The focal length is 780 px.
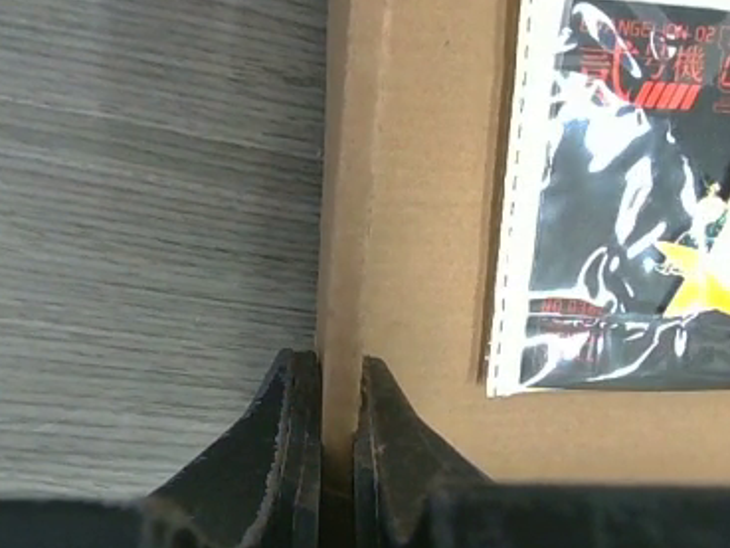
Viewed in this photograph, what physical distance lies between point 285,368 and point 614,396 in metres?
0.09

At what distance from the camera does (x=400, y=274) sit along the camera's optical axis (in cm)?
16.3

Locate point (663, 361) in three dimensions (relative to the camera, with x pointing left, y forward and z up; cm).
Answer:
(-6.8, 17.7, -2.0)

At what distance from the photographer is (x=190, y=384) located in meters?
0.16

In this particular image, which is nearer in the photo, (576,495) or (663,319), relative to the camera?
(576,495)

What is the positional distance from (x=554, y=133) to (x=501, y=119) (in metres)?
0.01

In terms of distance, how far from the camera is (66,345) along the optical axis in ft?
0.51

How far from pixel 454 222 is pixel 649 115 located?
0.04m

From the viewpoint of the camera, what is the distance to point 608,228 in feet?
0.54

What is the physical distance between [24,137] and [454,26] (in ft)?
0.28

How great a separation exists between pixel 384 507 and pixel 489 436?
0.10 meters

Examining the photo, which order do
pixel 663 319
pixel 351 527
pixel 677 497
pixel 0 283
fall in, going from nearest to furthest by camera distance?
pixel 677 497 → pixel 351 527 → pixel 0 283 → pixel 663 319

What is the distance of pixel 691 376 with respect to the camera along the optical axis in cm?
17.9

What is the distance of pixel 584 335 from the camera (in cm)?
17.2

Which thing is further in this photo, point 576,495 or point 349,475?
point 349,475

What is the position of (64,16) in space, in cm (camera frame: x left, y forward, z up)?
(5.5, 14.0, 4.7)

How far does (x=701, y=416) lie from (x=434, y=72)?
10.4cm

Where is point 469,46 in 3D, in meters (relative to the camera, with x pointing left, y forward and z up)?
(-0.020, 0.153, 0.045)

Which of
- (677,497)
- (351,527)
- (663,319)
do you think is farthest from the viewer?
(663,319)

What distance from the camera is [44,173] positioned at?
146 millimetres

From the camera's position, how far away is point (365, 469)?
3.50 inches

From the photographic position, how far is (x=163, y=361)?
16.1 cm

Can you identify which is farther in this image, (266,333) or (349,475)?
(266,333)
